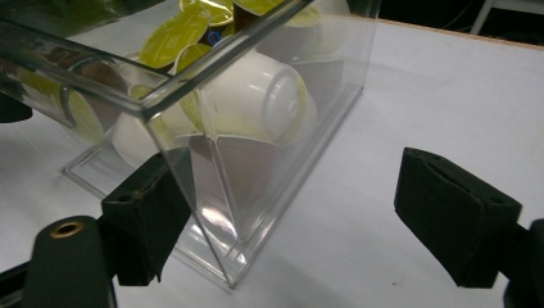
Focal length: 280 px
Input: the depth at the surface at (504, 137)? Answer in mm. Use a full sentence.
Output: Along the camera's viewing axis, the surface at (504, 137) is 195 millimetres out.
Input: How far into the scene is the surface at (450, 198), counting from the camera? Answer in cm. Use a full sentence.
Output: In this image, the depth of the surface at (450, 198) is roughly 7.4 centimetres.
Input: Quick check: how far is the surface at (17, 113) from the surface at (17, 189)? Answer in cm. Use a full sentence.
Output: distance from the surface at (17, 113) to the surface at (17, 189) is roughly 7.1 centimetres
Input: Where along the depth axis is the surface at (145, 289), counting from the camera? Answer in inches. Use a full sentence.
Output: Along the camera's viewing axis, the surface at (145, 289) is 5.5 inches out.
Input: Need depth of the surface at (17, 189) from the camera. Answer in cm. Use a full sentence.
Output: The z-distance from the camera to the surface at (17, 189) is 18.9 centimetres.
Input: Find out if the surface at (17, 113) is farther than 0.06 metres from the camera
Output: yes
